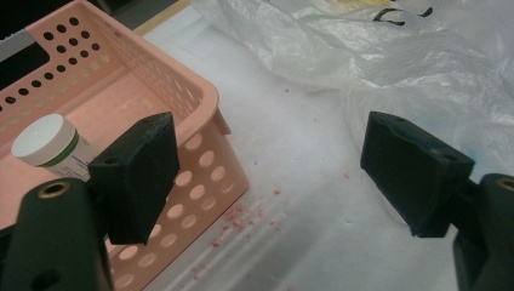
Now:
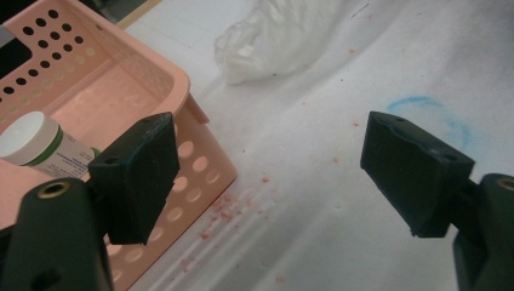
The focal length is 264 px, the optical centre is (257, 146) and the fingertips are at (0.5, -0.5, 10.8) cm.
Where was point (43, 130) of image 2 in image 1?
[61, 133]
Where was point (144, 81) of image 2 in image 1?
[158, 89]
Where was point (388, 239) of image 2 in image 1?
[398, 254]
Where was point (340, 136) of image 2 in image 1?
[350, 153]
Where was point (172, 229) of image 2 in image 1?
[185, 236]
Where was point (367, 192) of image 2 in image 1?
[378, 207]
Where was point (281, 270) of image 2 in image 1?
[292, 282]
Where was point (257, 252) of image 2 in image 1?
[268, 263]
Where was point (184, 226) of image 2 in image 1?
[196, 233]
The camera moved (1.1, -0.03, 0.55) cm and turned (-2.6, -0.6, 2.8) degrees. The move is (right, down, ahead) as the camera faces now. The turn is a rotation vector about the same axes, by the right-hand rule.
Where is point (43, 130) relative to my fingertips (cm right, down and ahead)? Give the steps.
Same point in image 1: (61, 133)
Lens distortion: small
With the camera's turn undone = (61, 133) rotated by (2.6, 0.6, -2.8) degrees = (64, 131)
Disparity in x = 64 - 43 = 21 px
Pixels from centre = 64 - 257 = -193 px
Depth = (focal length * move right - pixels from centre * move ahead) / disparity = (264 * 1.1 - (-193) * 0.55) / 21 = (290.4 - (-106.15)) / 21 = 396.55 / 21 = 18.9 cm
Right of the camera ~ -15.5 cm
Down from the camera ~ -1.1 cm
Offset = (right, down, depth) - fingertips = (-15.5, -1.1, 18.9) - (0.5, -0.5, 10.8) = (-16.0, -0.6, 8.1) cm
Between the fingers? no
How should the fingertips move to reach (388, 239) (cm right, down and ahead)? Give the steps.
Same point in image 1: (398, 254)
Lens distortion: small
With the camera's turn undone = (398, 254) rotated by (2.6, 0.6, -2.8) degrees = (404, 234)
Disparity in x = 404 - 388 = 16 px
Pixels from centre = 404 - 257 = 147 px
Depth = (focal length * move right - pixels from centre * move ahead) / disparity = (264 * 1.1 - 147 * 0.55) / 16 = (290.4 - 80.85) / 16 = 209.55 / 16 = 13.1 cm
Right of the camera = (x - centre x) * depth / focal length = (388 - 257) * 13.1 / 264 = 6.5 cm
Down from the camera = (y - centre y) * depth / focal length = (239 - 146) * 13.1 / 264 = 4.6 cm
Offset = (right, down, depth) - fingertips = (6.5, 4.6, 13.1) - (0.5, -0.5, 10.8) = (6.0, 5.1, 2.3) cm
Between the fingers? no
